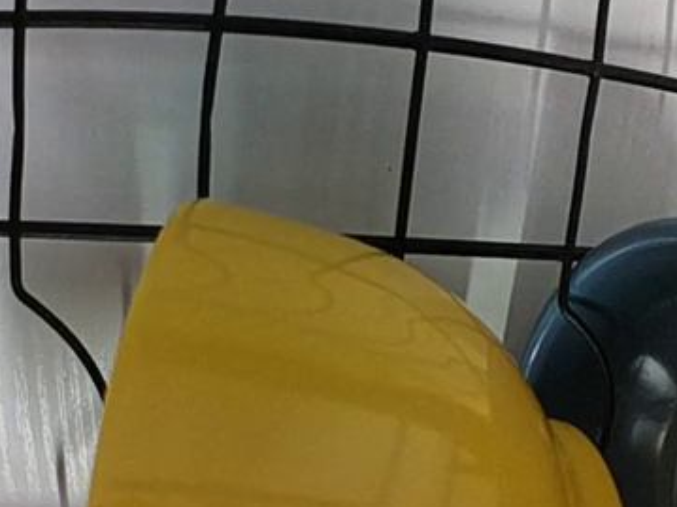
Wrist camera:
how much further back is the spot at pixel (198,104) compared to the spot at pixel (523,500)
Round it. Spell it out.
Answer:
Six centimetres.
Depth check: which is nearer the camera, the spot at pixel (485,428) or the spot at pixel (108,136)?
Answer:
The spot at pixel (485,428).
The spot at pixel (108,136) and the spot at pixel (485,428): distance? Round it. Spell it out.
Answer:
Ten centimetres.
Seen from the camera, which is farther off, the spot at pixel (434,306) or the spot at pixel (121,140)?
Answer:
The spot at pixel (121,140).
Depth estimate for the spot at pixel (372,325), please. Round it. Spell it out.
Answer:
Eight centimetres.
What's the straight distance from the spot at pixel (434,306) over to the spot at pixel (523,500)? Round it. Spell it out.
Answer:
Three centimetres.
